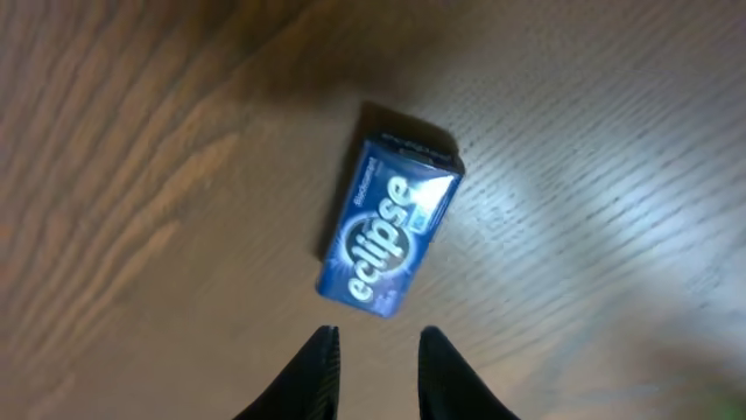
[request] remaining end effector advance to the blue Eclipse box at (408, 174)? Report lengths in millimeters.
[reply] The blue Eclipse box at (408, 174): 59 millimeters.
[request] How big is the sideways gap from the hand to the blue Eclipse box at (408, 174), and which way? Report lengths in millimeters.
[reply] For the blue Eclipse box at (408, 174): 13 millimeters right.
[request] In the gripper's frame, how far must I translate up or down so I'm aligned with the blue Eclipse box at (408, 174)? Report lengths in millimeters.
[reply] In the gripper frame, the vertical correction needed to align with the blue Eclipse box at (408, 174) is 23 millimeters up.
